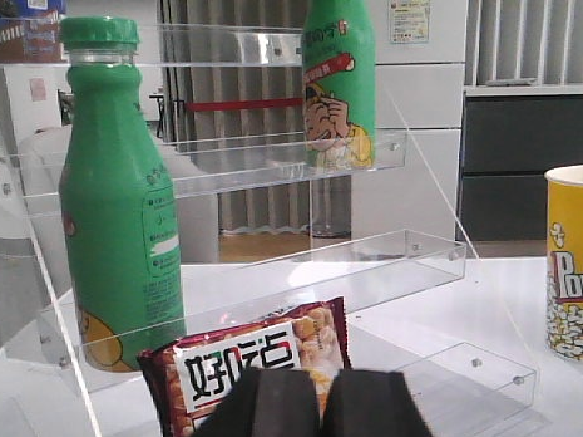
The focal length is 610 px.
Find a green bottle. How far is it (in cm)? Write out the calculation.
Location: (117, 201)
Opposite edges: (59, 199), (173, 185)
Span in pixels = √((173 − 59)² + (199 − 185)²) = 115 px
True span ≈ 6.5 cm
Depth = focal length × true span / span in pixels = 610 × 6.5 / 115 = 34.5 cm
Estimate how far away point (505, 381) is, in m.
0.568
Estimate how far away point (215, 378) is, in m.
0.360
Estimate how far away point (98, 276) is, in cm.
36.4
